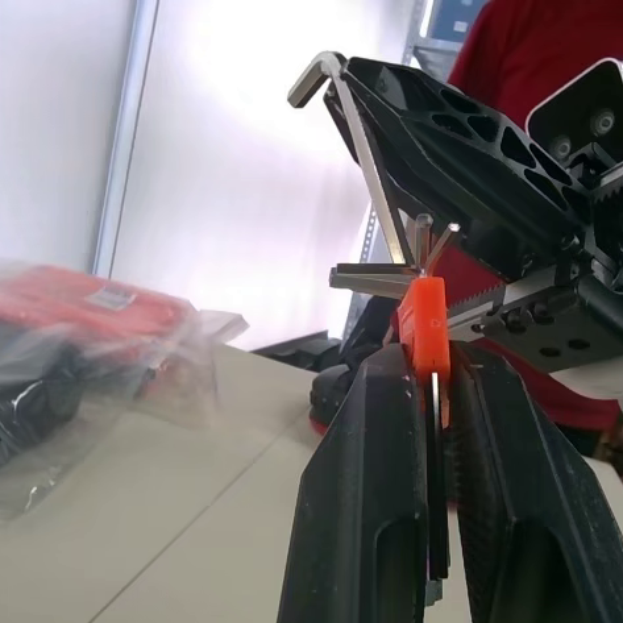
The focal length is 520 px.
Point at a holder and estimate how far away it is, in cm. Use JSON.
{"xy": [420, 331], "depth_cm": 9.0}
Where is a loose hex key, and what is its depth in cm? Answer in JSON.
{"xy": [368, 171], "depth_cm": 10.8}
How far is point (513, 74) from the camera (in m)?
0.759
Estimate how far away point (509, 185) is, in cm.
11.5
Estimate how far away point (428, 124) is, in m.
0.105
